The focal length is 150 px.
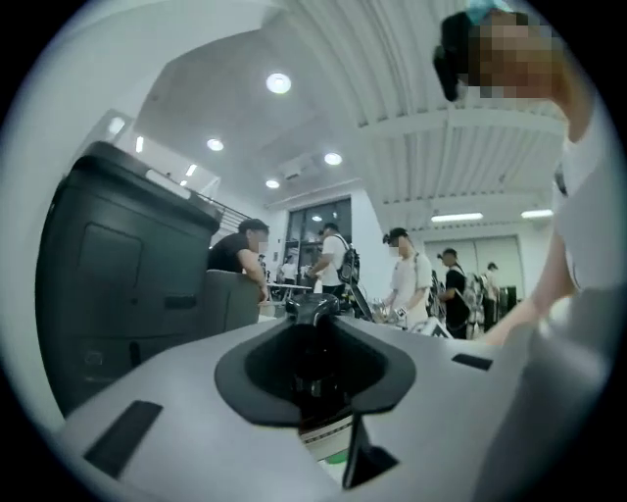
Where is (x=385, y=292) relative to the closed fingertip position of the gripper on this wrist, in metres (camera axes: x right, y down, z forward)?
(2.239, 1.345, 3.960)

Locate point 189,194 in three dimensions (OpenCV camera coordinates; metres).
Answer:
(-0.328, -0.140, 0.320)

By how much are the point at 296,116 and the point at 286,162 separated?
1748mm

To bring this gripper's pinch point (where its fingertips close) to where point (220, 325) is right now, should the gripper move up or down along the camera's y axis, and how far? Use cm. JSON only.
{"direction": "down", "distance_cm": 34.9}

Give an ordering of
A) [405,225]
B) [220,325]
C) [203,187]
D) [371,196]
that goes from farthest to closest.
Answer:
[203,187]
[405,225]
[371,196]
[220,325]

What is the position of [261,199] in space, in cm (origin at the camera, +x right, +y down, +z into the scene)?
(-232.7, -219.1, 652.1)

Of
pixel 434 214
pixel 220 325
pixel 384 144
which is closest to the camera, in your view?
pixel 220 325

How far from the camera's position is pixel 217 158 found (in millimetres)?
4243

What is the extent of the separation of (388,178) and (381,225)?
145.1cm

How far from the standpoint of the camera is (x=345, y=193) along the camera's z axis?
5406mm

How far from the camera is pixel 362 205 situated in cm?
502.1

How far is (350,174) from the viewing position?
16.482 feet

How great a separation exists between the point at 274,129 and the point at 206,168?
9.989ft

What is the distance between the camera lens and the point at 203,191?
179.78 inches

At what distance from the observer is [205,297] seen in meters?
0.578

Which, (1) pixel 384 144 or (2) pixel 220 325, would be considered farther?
(1) pixel 384 144

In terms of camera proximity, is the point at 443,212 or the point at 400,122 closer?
the point at 400,122

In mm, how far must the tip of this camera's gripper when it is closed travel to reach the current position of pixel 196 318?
519

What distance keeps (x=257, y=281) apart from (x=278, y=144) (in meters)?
4.776

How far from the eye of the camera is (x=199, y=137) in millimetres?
3314

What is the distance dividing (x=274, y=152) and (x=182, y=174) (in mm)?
3288

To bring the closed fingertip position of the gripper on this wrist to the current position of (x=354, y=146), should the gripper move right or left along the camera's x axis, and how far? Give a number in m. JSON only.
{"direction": "right", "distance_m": 0.495}

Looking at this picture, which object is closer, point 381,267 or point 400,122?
point 400,122

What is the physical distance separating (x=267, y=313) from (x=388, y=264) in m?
3.708

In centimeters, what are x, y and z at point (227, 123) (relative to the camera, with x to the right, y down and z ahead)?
(-236.1, -350.8, 312.0)

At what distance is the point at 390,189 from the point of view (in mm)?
2456

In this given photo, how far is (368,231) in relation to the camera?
4760mm
